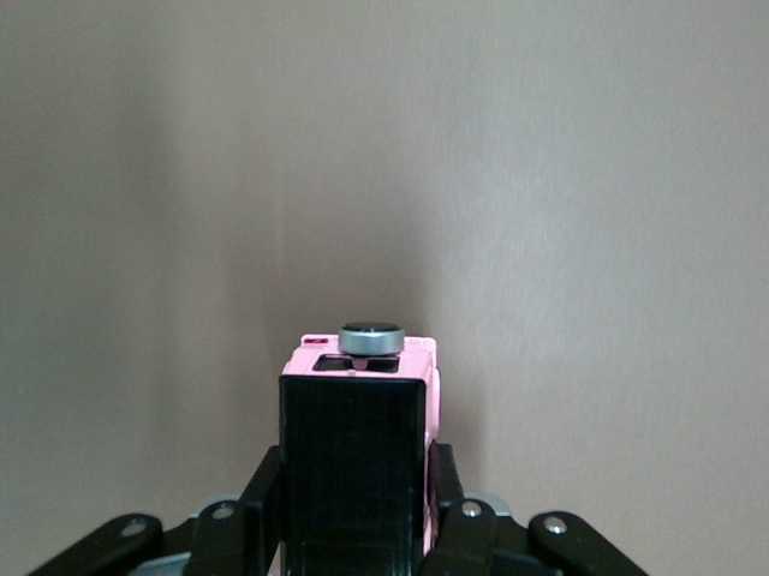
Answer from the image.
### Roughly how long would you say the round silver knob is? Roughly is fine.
21 millimeters

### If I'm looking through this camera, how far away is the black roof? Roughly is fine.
135 millimeters

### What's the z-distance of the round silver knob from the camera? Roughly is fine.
148 millimeters

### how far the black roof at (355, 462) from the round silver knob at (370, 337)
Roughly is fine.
38 millimeters

